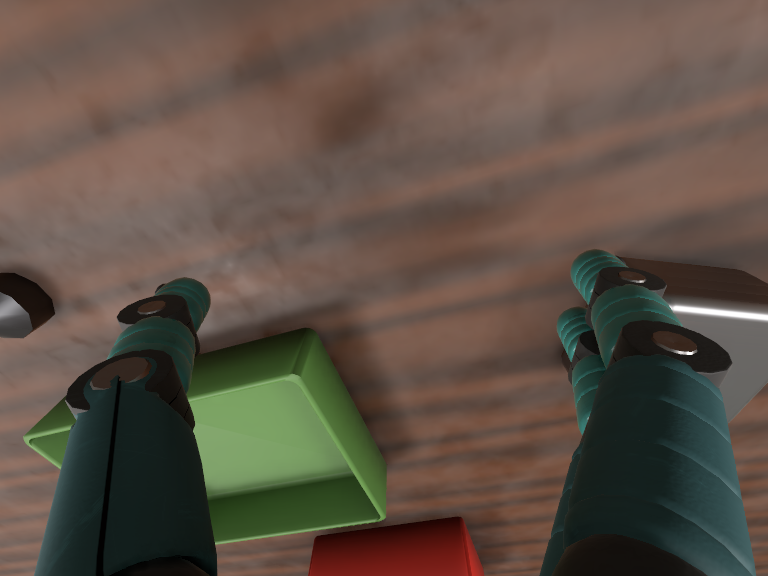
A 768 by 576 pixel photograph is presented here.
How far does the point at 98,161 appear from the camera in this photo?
0.630ft

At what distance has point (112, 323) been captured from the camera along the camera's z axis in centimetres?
25.1

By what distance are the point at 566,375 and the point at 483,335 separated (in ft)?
0.263

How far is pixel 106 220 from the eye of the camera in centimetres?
21.0

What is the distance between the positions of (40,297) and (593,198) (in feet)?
1.189

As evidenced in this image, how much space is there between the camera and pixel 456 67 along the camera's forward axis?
0.166 metres

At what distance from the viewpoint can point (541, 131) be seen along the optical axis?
7.05 inches

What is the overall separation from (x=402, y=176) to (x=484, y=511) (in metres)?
0.370

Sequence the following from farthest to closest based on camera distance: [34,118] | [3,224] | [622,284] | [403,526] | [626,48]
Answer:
[403,526], [3,224], [34,118], [626,48], [622,284]

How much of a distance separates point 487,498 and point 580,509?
380 millimetres

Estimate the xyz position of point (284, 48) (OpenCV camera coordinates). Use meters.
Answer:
(-0.047, -0.114, 0.163)

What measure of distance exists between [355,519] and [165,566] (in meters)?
0.298

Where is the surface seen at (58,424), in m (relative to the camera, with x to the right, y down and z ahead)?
(-0.228, 0.096, 0.240)

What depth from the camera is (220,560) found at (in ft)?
1.478

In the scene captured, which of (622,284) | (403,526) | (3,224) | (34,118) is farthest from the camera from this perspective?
(403,526)

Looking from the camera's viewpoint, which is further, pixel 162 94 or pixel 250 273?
pixel 250 273

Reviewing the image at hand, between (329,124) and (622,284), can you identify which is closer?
(622,284)

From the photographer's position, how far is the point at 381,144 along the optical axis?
7.25 inches

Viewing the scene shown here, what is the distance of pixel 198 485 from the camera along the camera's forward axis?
60 mm

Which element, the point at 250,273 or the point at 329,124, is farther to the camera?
the point at 250,273

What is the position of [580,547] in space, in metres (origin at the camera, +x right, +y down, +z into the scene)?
(0.023, 0.030, 0.040)

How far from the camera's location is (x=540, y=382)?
27.2 centimetres

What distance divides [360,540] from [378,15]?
47.2cm
